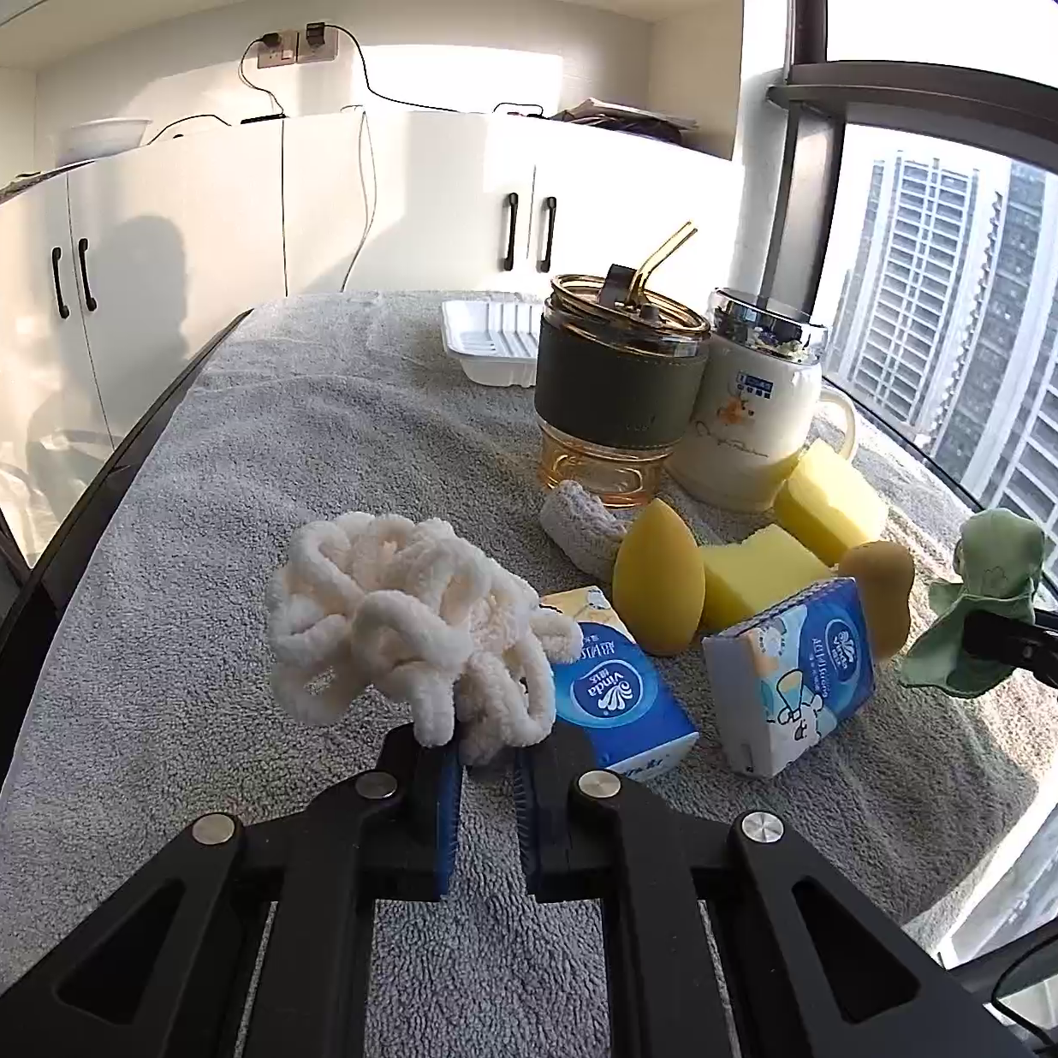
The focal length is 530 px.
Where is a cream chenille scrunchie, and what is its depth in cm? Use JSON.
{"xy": [395, 626], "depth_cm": 8.5}
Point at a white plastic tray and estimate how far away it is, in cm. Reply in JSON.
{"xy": [489, 339], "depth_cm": 50.3}
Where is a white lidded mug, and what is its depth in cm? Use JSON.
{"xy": [754, 412], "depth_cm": 25.3}
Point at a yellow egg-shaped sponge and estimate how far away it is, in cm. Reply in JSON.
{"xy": [660, 587], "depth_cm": 19.6}
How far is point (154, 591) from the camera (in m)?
0.212
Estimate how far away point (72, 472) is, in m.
0.817
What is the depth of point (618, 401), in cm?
23.6
